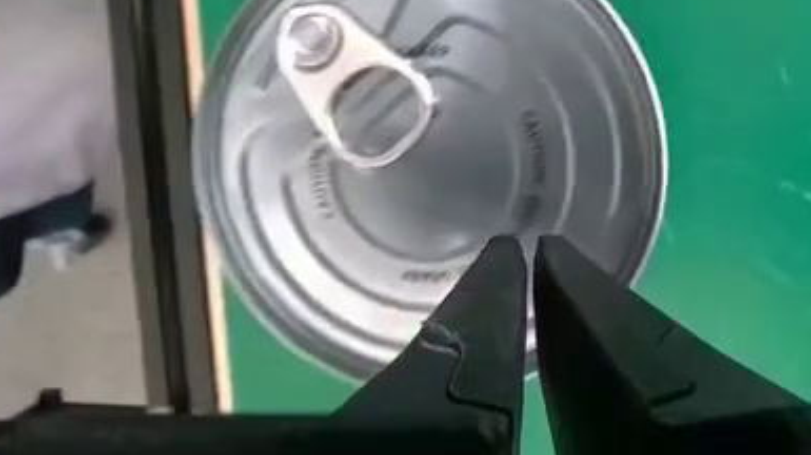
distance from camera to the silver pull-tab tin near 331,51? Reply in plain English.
The silver pull-tab tin near 331,51 lies at roughly 13 centimetres from the camera.
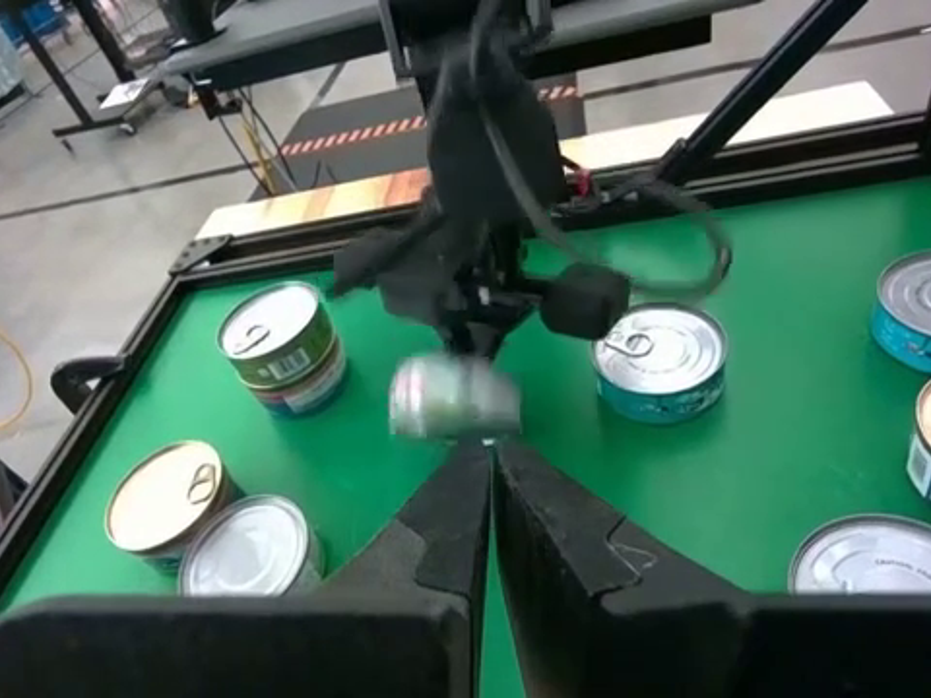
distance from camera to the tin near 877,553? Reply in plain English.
The tin near 877,553 lies at roughly 28 centimetres from the camera.
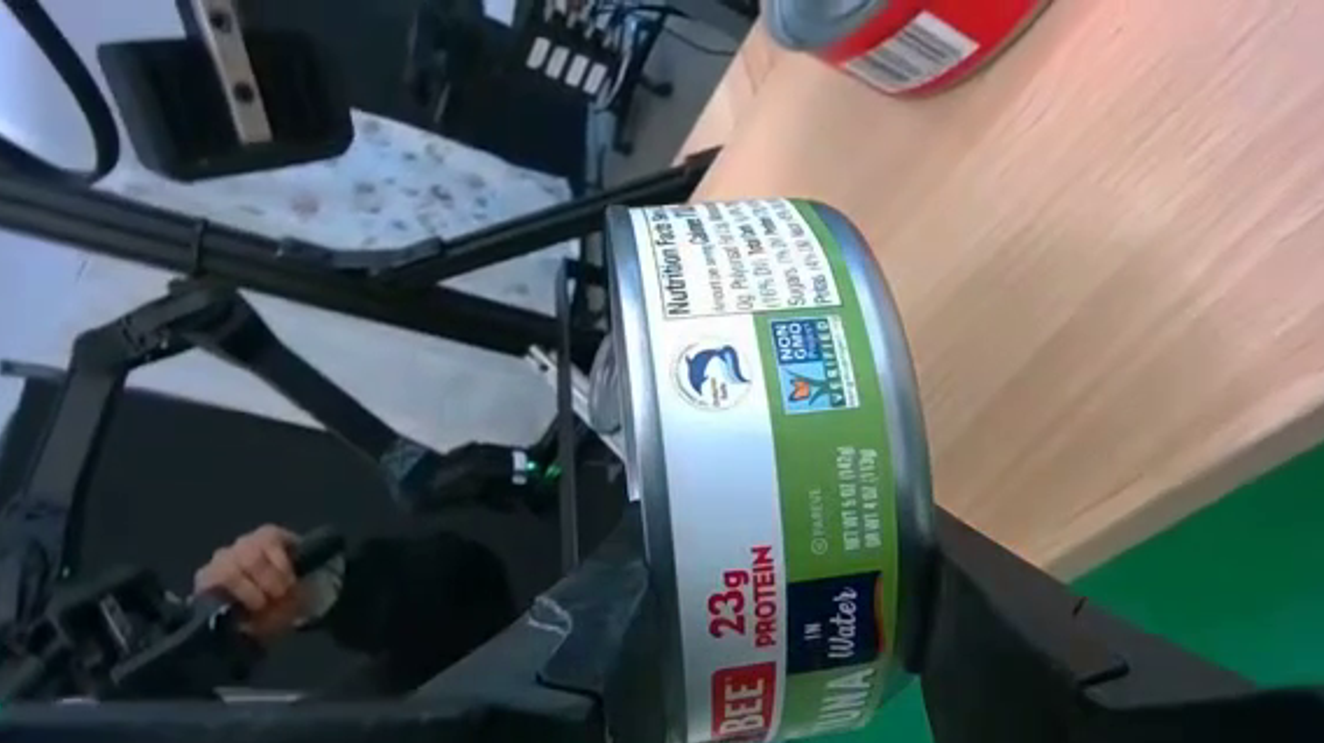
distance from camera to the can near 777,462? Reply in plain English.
The can near 777,462 lies at roughly 9 centimetres from the camera.
